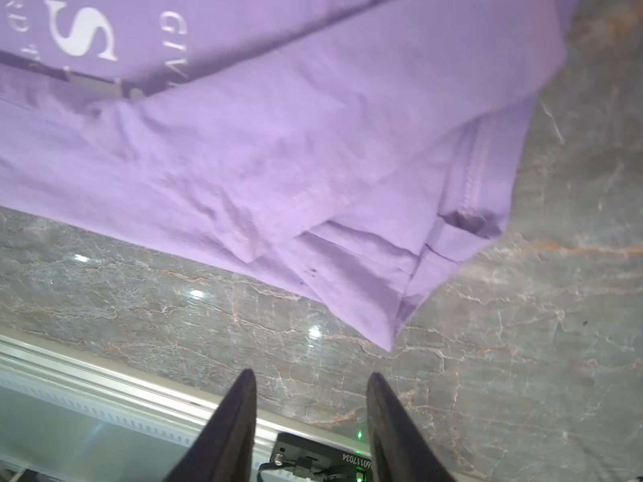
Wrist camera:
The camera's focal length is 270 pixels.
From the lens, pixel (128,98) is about 13.9 centimeters away.
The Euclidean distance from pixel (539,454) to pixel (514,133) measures 30.2 centimeters.
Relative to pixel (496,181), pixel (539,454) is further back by 13.2 centimeters.
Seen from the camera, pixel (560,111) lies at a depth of 12.6 centimeters.
